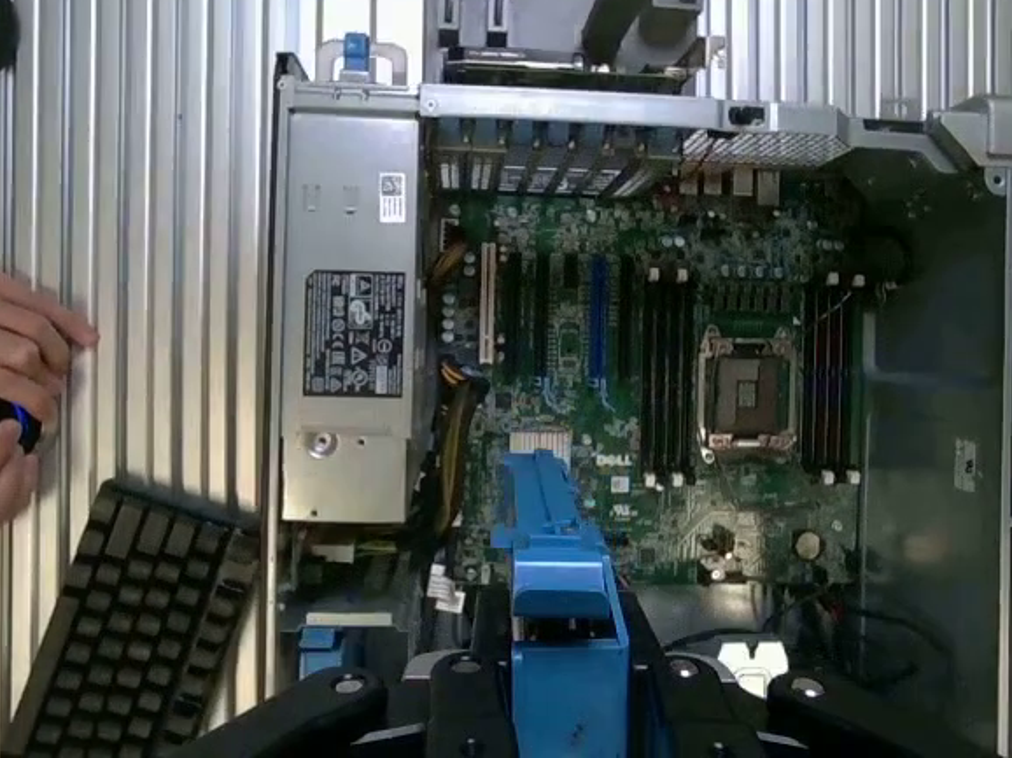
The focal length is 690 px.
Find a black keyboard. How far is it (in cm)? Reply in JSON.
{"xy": [130, 620], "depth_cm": 46.7}
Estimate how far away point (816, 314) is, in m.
0.518
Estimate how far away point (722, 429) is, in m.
0.511
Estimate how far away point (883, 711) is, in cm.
9.0
